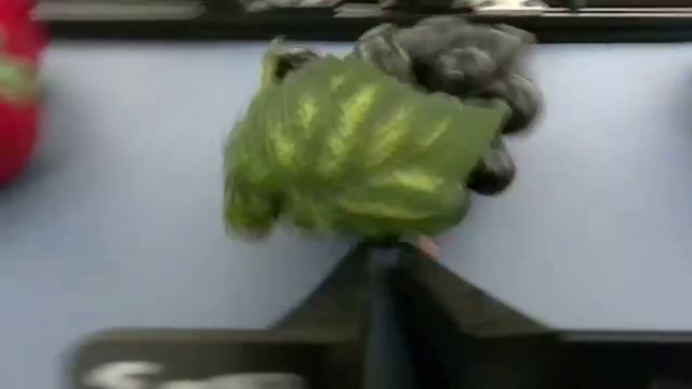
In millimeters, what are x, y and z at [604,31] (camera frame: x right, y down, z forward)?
(134, -86, 181)

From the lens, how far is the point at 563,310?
8.4cm

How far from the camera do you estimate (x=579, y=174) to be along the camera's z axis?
117 mm

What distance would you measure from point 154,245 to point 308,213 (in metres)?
0.042

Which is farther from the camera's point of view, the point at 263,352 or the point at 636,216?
the point at 636,216

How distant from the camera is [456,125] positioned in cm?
8.7

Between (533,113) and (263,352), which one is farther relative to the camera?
(533,113)

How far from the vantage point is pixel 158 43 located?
0.167 m

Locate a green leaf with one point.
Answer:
(368, 233)

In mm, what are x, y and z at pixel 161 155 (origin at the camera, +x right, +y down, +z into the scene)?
(-61, -14, 114)

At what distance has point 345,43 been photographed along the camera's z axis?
0.171 m

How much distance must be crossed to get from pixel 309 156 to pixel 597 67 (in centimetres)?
16.3

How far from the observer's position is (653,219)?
104 millimetres

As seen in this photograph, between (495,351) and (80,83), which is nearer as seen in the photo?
(495,351)

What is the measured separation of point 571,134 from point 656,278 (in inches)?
2.45

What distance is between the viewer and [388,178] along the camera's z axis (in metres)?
0.083

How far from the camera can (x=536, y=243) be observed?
3.85 inches
